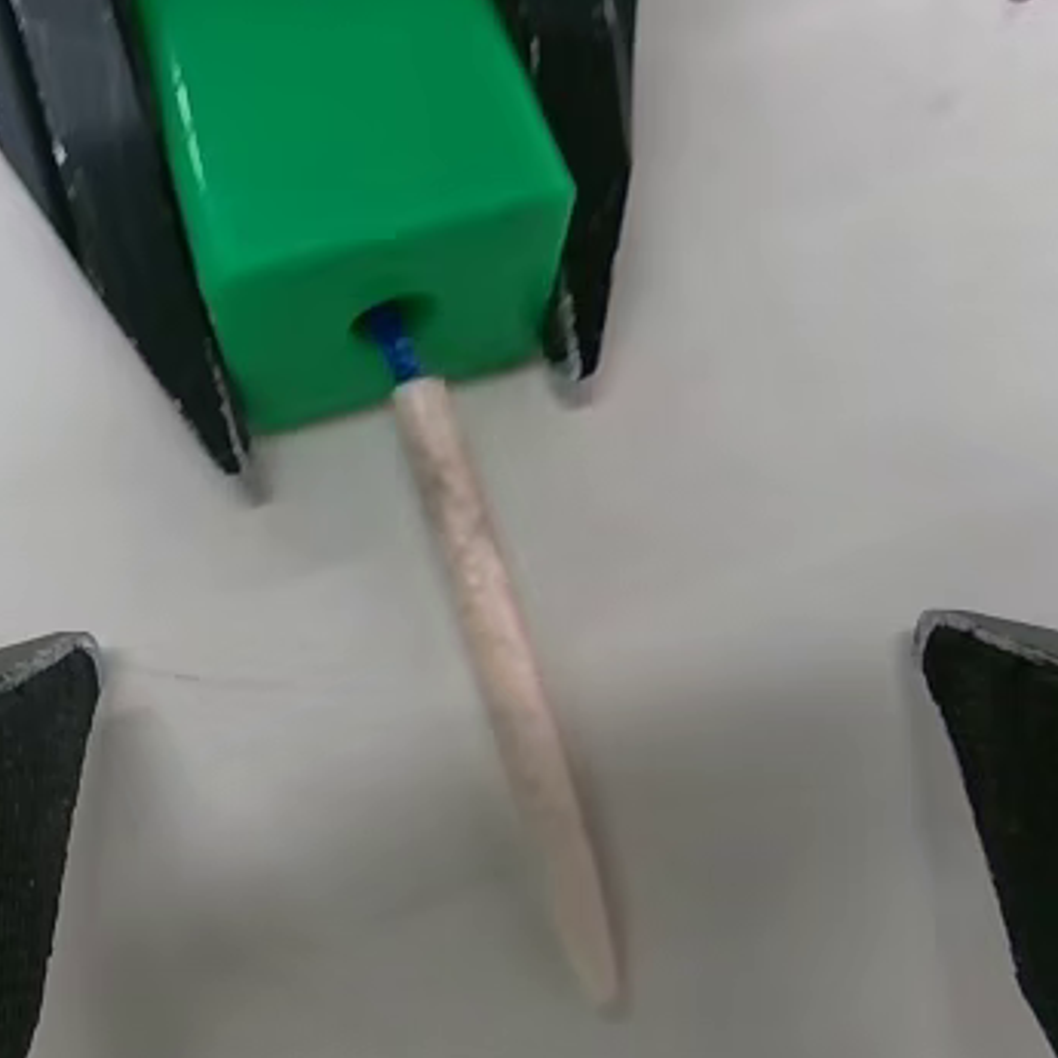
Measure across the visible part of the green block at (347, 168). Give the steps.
Physical size ≈ 2.8 cm
Edge pixels: (182, 211), (541, 118)
Size in the image = sqrt((541 - 182)^2 + (211 - 118)^2) = 371 px
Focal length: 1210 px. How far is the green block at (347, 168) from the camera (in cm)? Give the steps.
Depth = focal length * physical size / size in the image = 1210 * 2.8 / 371 = 9.1 cm
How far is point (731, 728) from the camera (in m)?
0.101
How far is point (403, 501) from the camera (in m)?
0.108
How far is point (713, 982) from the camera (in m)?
0.095
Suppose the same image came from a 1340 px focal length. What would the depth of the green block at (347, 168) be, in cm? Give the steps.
Depth = focal length * physical size / size in the image = 1340 * 2.8 / 371 = 10.1 cm
